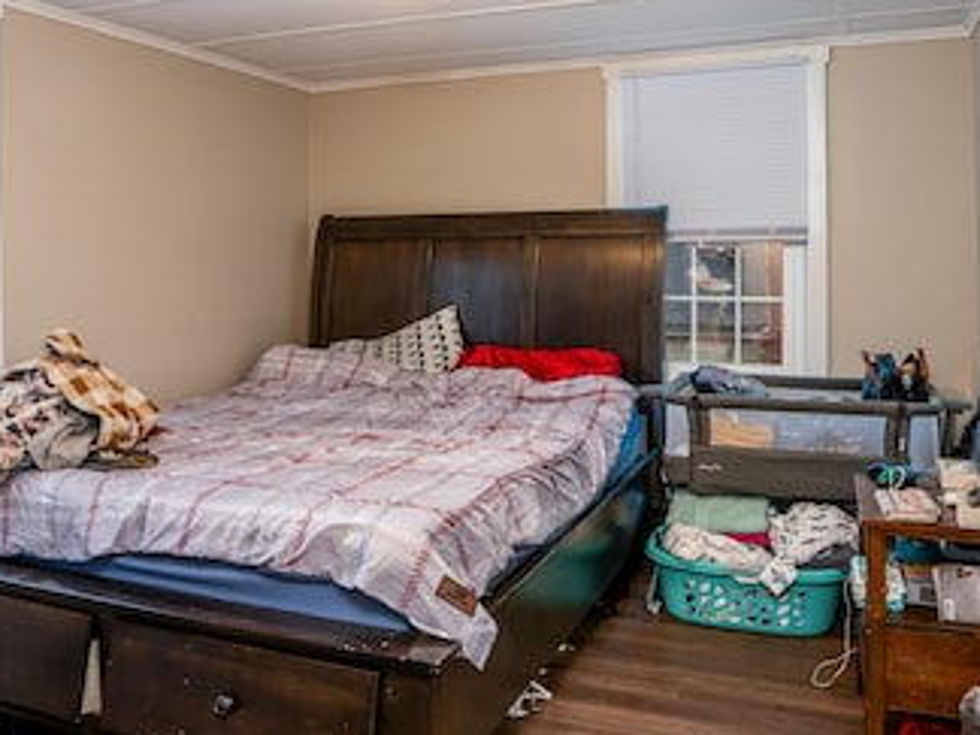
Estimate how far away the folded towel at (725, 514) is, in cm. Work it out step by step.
Endpoints: (668, 508), (769, 518)
Real span: about 40.3 cm
Span in the image = sqrt((769 - 668)^2 + (518 - 508)^2) = 101 px
Focal length: about 940 px
Depth = focal length * real span / span in the image = 940 * 40.3 / 101 = 375.1 cm
